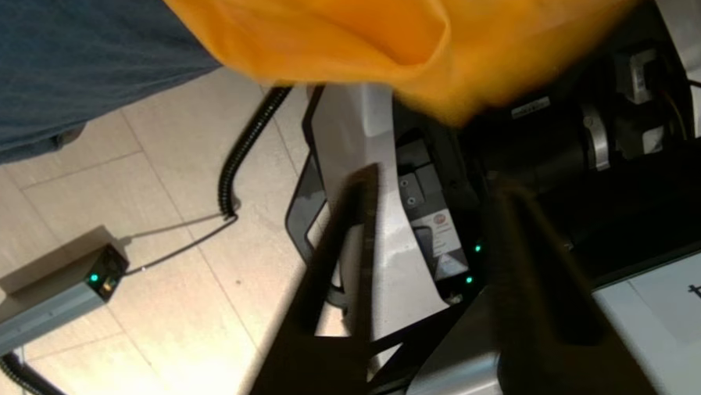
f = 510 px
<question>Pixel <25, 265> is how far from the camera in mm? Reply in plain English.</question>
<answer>The depth is 871 mm.</answer>
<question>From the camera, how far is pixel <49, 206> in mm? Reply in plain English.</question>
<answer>About 825 mm.</answer>
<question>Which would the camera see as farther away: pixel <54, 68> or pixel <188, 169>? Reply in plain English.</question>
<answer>Pixel <188, 169> is further.</answer>
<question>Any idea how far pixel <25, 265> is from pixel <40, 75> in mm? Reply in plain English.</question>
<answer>809 mm or so.</answer>
